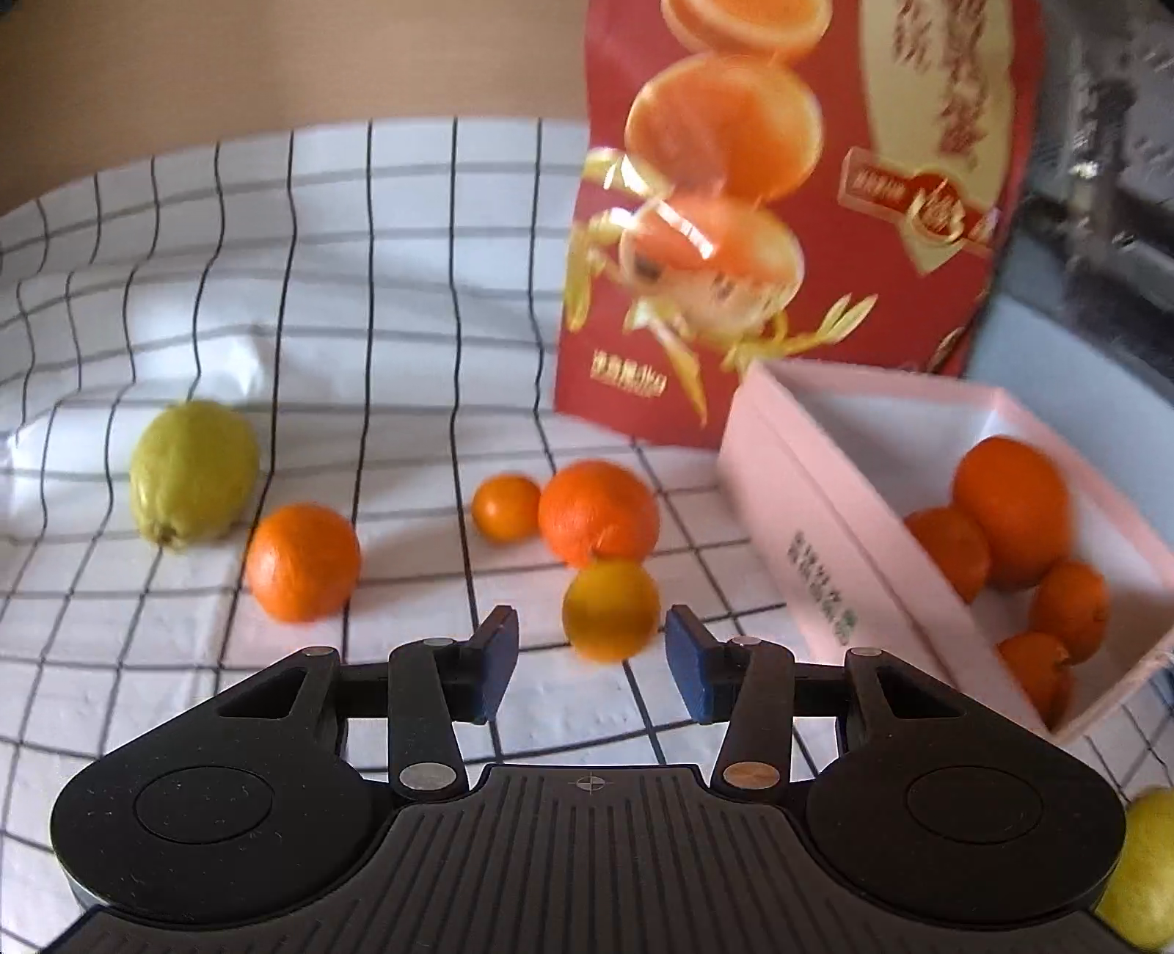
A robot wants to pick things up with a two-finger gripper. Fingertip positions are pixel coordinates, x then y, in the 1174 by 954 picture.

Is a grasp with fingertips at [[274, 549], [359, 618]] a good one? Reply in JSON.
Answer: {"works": true}

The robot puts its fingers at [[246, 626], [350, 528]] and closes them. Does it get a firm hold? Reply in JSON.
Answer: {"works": true}

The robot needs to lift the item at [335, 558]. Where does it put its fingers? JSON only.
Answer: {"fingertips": [[236, 554], [352, 659]]}

